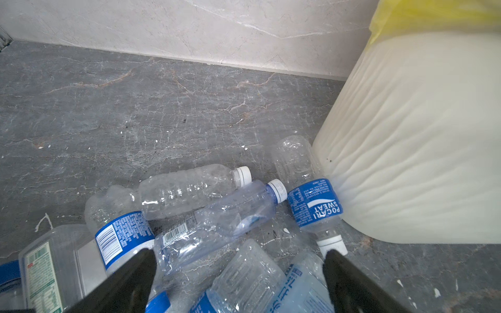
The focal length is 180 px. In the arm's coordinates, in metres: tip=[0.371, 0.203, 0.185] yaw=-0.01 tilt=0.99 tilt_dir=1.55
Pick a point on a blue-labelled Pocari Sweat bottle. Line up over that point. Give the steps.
Blue-labelled Pocari Sweat bottle: pixel (312, 200)
Where the gripper would land: (235, 261)
Gap right in the image ≈ 0.098 m
Gap up in the image ≈ 0.063 m
Image right, in the arm's axes = (cos(yaw), sin(yaw)) = (cos(-0.01), sin(-0.01)) = (1.000, -0.010)
Image up, in the arm's axes = (-sin(yaw), cos(yaw)) = (0.010, 1.000)
Move = gap right * image right + gap up * image up = 0.098 * (1.000, -0.010) + 0.063 * (0.010, 1.000) = (0.099, 0.062) m
Goal = tip + move = (0.371, 0.203) + (0.099, 0.062) = (0.470, 0.265) m
Length of the move = sqrt(0.099^2 + 0.062^2) = 0.117 m
Lined up to begin with (within 0.02 m)? 0.117 >= 0.02, so no
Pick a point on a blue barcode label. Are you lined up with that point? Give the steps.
Blue barcode label: pixel (119, 233)
Where the gripper would land: (235, 261)
Gap right in the image ≈ -0.135 m
Gap up in the image ≈ 0.028 m
Image right, in the arm's axes = (cos(yaw), sin(yaw)) = (cos(-0.01), sin(-0.01)) = (1.000, -0.010)
Image up, in the arm's axes = (-sin(yaw), cos(yaw)) = (0.010, 1.000)
Move = gap right * image right + gap up * image up = -0.135 * (1.000, -0.010) + 0.028 * (0.010, 1.000) = (-0.135, 0.029) m
Goal = tip + move = (0.371, 0.203) + (-0.135, 0.029) = (0.236, 0.232) m
Length of the move = sqrt((-0.135)^2 + 0.029^2) = 0.138 m
Lined up (within 0.02 m)? 0.138 >= 0.02, so no
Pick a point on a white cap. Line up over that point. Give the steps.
White cap: pixel (281, 191)
Where the gripper would land: (235, 261)
Gap right in the image ≈ 0.064 m
Gap up in the image ≈ 0.081 m
Image right, in the arm's axes = (cos(yaw), sin(yaw)) = (cos(-0.01), sin(-0.01)) = (1.000, -0.010)
Image up, in the arm's axes = (-sin(yaw), cos(yaw)) = (0.010, 1.000)
Move = gap right * image right + gap up * image up = 0.064 * (1.000, -0.010) + 0.081 * (0.010, 1.000) = (0.065, 0.080) m
Goal = tip + move = (0.371, 0.203) + (0.065, 0.080) = (0.436, 0.283) m
Length of the move = sqrt(0.065^2 + 0.080^2) = 0.103 m
Lined up to begin with (within 0.02 m)? 0.103 >= 0.02, so no
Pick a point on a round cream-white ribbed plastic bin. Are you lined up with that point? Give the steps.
Round cream-white ribbed plastic bin: pixel (420, 136)
Where the gripper would land: (235, 261)
Gap right in the image ≈ 0.137 m
Gap up in the image ≈ 0.073 m
Image right, in the arm's axes = (cos(yaw), sin(yaw)) = (cos(-0.01), sin(-0.01)) = (1.000, -0.010)
Image up, in the arm's axes = (-sin(yaw), cos(yaw)) = (0.010, 1.000)
Move = gap right * image right + gap up * image up = 0.137 * (1.000, -0.010) + 0.073 * (0.010, 1.000) = (0.138, 0.072) m
Goal = tip + move = (0.371, 0.203) + (0.138, 0.072) = (0.509, 0.275) m
Length of the move = sqrt(0.138^2 + 0.072^2) = 0.156 m
Lined up (within 0.02 m)? 0.156 >= 0.02, so no
